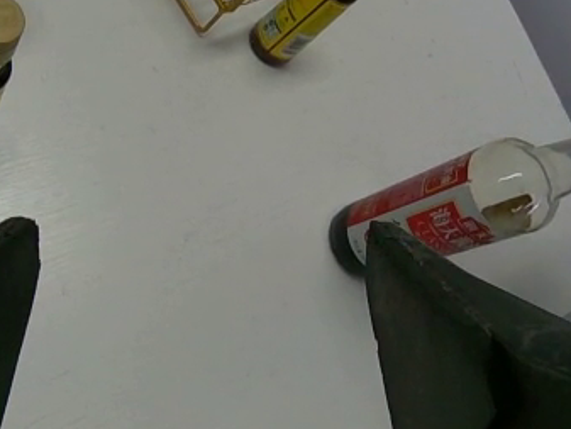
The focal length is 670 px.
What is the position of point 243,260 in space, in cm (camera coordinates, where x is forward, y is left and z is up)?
(51.1, 3.3, -3.4)

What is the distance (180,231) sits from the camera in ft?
1.596

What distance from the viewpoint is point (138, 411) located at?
43.6 centimetres

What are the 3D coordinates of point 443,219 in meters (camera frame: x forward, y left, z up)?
(0.471, -0.107, -0.003)

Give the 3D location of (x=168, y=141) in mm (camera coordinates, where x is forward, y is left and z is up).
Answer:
(500, 89, 56)

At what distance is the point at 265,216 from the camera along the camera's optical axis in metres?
0.533

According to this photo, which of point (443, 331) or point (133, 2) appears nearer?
point (443, 331)

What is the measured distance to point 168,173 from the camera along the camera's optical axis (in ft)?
1.618

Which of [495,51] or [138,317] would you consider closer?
[138,317]

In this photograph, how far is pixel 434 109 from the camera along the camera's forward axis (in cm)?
68.5

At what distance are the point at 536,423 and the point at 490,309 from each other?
0.087 feet

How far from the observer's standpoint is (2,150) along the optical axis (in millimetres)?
425

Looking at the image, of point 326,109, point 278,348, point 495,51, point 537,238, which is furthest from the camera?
point 495,51

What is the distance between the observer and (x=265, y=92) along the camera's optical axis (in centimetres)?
56.7

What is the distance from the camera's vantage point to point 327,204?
57.3 cm

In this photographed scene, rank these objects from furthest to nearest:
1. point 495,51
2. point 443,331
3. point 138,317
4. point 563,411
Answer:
point 495,51, point 138,317, point 443,331, point 563,411

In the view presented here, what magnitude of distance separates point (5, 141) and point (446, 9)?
0.520 meters

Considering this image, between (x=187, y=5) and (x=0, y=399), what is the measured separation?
465mm

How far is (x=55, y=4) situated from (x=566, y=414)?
48.8 centimetres

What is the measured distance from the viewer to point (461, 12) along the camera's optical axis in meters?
0.761

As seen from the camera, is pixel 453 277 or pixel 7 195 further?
pixel 7 195

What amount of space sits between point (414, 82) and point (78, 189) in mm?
375

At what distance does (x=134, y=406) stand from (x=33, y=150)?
0.183 meters
